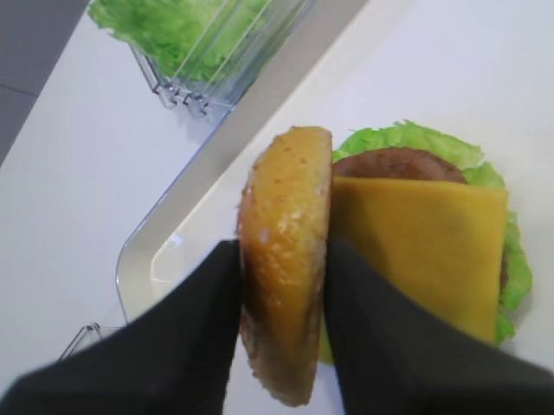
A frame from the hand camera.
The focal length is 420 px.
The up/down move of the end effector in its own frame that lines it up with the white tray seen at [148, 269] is 120 millimetres down.
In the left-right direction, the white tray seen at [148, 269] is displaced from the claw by 105 millimetres to the left.
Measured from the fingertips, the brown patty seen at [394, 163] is 80 millimetres away.
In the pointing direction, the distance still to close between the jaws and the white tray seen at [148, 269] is 200 millimetres.
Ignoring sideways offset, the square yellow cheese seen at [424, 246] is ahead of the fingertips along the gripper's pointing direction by 39 millimetres.
